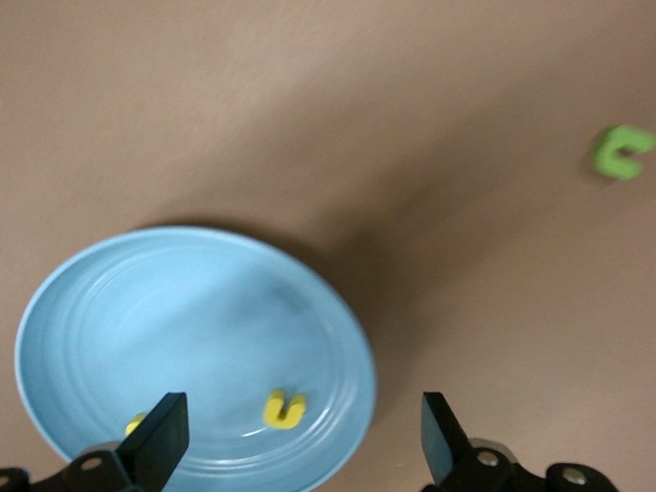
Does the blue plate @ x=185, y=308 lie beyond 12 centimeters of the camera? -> Yes.
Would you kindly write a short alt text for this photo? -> A robot gripper over a blue plate with yellow pieces, with a green piece nearby on a brown surface.
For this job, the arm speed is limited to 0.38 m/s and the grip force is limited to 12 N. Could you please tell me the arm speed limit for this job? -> The arm speed limit is 0.38 m/s.
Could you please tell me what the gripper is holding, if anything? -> Nothing between its fingers
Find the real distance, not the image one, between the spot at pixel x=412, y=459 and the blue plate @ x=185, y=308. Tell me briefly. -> Close to 18.9 centimeters.
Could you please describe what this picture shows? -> A light blue plate with yellow pieces on it sits on a brown surface, with a green letter-like piece off to the right and two black gripper fingers at the bottom edge.
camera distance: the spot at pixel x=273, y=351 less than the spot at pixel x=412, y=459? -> Yes.
